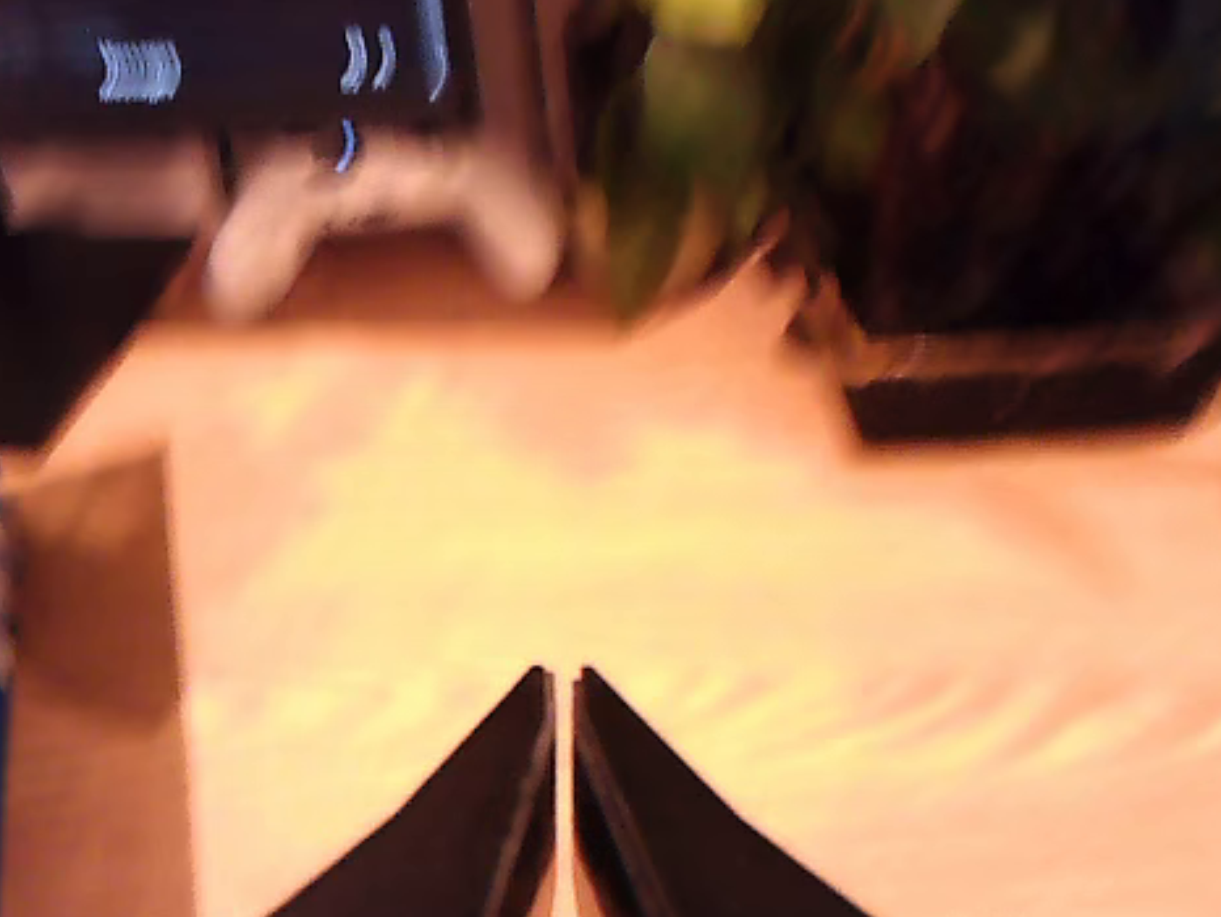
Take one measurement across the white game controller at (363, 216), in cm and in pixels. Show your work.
True span ≈ 15.0 cm
Opposite edges: (222, 226), (554, 204)
Span in the image = sqrt((554 - 222)^2 + (226 - 204)^2) = 333 px
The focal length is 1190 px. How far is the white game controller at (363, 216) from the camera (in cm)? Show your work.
Distance from the camera = focal length * true span / span in the image = 1190 * 15.0 / 333 = 53.6 cm
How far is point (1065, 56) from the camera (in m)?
0.354
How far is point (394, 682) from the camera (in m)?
0.362
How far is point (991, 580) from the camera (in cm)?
36.8
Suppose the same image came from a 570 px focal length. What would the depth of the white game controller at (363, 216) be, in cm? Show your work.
Distance from the camera = focal length * true span / span in the image = 570 * 15.0 / 333 = 25.7 cm
